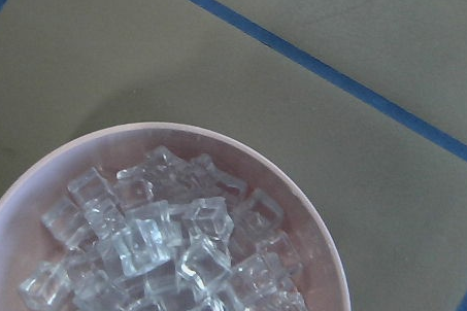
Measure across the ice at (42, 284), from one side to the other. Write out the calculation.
Actual span ≈ 2.7 cm
Opposite edges: (32, 275), (63, 303)
Span in the image = √((63 − 32)² + (303 − 275)²) = 42 px
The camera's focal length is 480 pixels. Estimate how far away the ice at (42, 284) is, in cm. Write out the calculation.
Distance = focal length × actual span ÷ span in the image = 480 × 2.7 ÷ 42 = 30.9 cm
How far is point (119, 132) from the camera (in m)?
0.257
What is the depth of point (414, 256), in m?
0.338
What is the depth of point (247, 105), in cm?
35.3
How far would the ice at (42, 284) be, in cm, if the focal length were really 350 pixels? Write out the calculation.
Distance = focal length × actual span ÷ span in the image = 350 × 2.7 ÷ 42 = 22.5 cm
